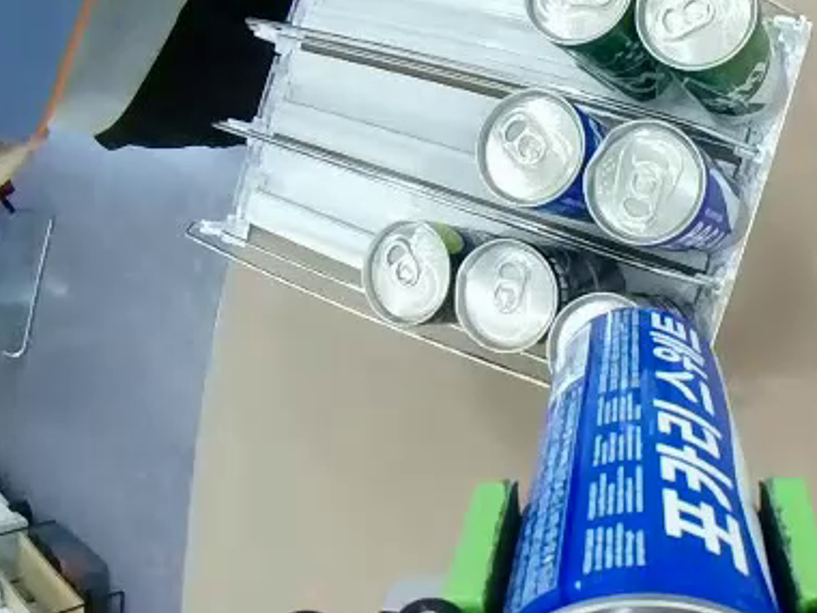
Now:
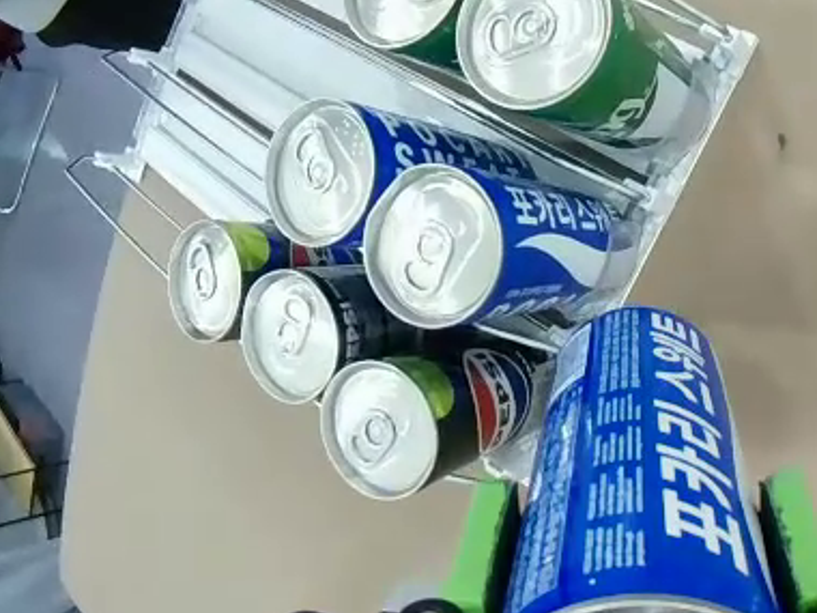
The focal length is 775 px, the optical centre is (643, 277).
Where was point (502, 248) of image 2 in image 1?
[702, 172]
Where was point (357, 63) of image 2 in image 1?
[473, 97]
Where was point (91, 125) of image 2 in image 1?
[93, 258]
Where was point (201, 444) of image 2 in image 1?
[344, 476]
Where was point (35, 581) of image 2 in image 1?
out of view
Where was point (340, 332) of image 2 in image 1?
[557, 281]
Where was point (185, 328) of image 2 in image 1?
[384, 318]
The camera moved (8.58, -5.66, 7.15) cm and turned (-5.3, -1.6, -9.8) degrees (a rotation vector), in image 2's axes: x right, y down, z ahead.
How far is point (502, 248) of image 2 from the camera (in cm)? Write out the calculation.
Match in image 1: (702, 172)
Lens distortion: small
Without the rotation = (702, 172) rotated by (5.3, 1.6, 9.8) degrees = (748, 112)
Disparity in x = 748 - 502 = 246 px
Pixels from centre = 748 - 643 = 105 px
Depth = (focal length × move right - pixels from centre × move ahead) / disparity = (775 × 8.58 - 105 × 7.15) / 246 = (6649.5 - 750.75) / 246 = 5898.75 / 246 = 24.0 cm
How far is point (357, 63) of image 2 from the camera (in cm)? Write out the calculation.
Match in image 1: (473, 97)
Lens distortion: too large to triangulate
Estimated depth ≈ 40.7 cm
